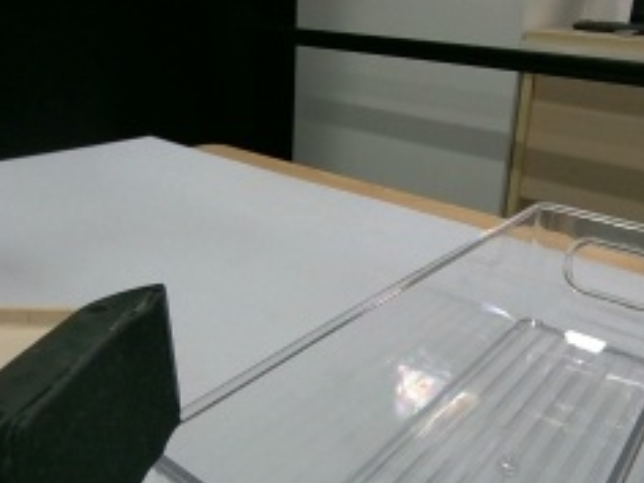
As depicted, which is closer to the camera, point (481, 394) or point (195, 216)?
point (481, 394)

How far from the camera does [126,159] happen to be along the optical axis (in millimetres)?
667

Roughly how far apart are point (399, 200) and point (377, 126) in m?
1.219

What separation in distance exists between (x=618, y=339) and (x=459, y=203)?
4.635 feet

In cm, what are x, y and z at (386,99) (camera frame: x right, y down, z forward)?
(19.3, -41.6, 175.0)

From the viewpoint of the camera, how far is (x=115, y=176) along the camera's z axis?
23.97 inches

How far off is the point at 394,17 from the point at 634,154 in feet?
2.409

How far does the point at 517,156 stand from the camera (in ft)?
5.017

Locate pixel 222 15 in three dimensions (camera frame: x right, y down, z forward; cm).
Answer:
(-25.2, -59.0, 161.6)

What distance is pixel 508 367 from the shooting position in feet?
0.950

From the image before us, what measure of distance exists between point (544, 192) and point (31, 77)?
126.1cm

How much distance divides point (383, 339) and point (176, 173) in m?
0.451

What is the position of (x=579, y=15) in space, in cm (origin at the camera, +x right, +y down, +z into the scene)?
(72.3, -63.6, 160.8)

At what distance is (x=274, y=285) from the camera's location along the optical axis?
38.7 centimetres

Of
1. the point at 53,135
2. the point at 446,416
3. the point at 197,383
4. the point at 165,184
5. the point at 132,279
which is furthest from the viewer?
the point at 53,135

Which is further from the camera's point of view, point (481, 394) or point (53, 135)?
point (53, 135)

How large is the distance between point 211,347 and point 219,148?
21.12 inches

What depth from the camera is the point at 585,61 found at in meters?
1.058

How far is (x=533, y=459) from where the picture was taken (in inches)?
8.96

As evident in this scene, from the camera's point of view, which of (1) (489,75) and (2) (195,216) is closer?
(2) (195,216)

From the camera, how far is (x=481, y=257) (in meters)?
0.270

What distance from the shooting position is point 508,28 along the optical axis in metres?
1.419

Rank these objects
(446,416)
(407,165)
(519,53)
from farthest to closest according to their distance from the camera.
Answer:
(407,165) → (519,53) → (446,416)
